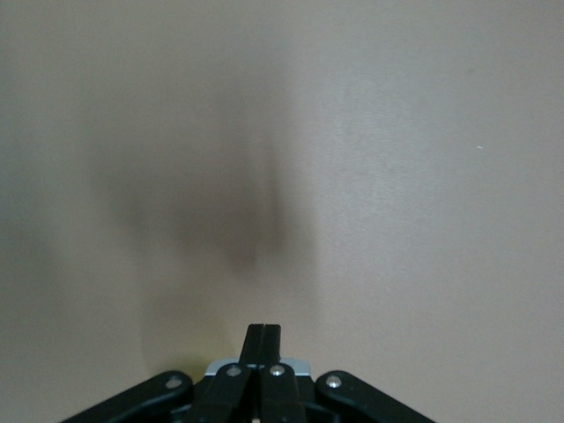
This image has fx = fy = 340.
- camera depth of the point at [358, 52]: 7.9 inches
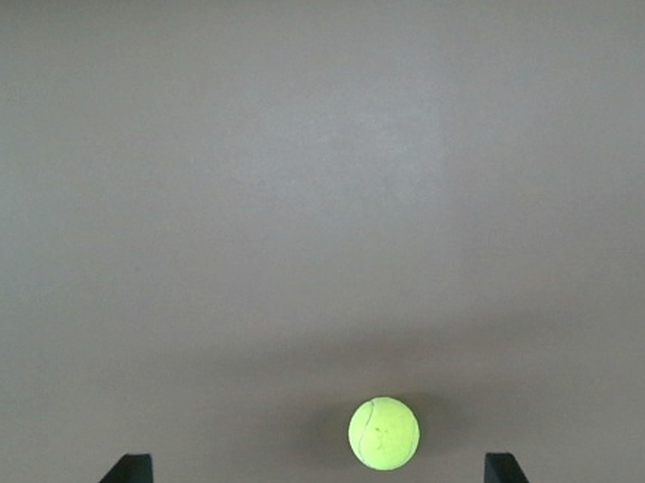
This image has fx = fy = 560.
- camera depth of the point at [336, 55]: 21.5 inches
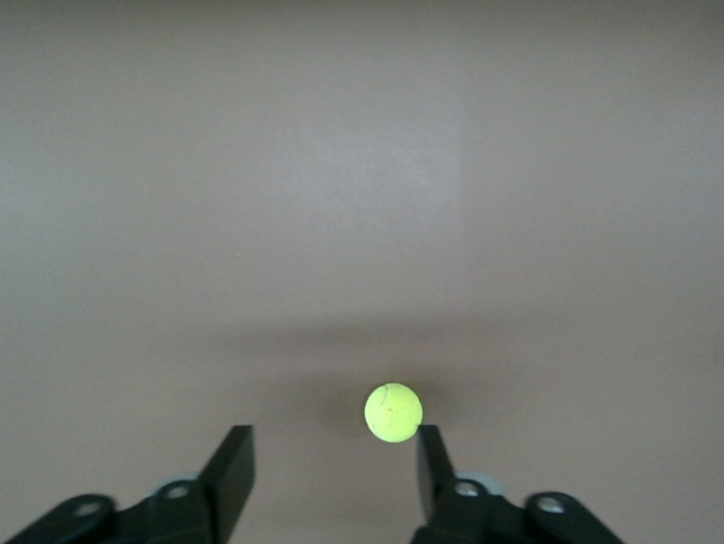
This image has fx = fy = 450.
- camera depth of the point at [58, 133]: 20.8 inches
